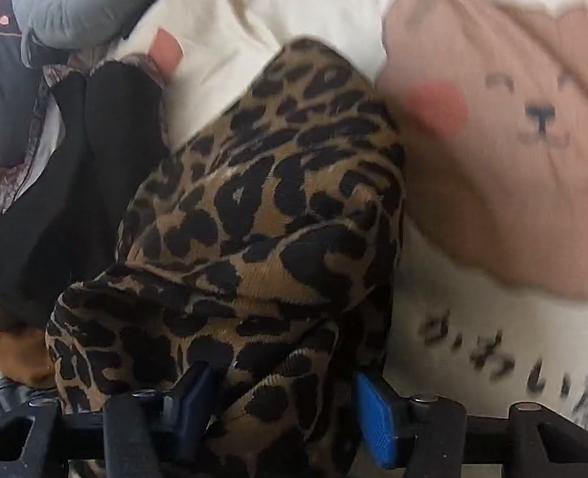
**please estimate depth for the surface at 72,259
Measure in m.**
0.401

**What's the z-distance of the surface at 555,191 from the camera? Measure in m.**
0.186

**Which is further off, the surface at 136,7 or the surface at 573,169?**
surface at 136,7

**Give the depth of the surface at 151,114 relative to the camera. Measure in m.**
0.429

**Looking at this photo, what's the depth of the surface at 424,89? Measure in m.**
0.255

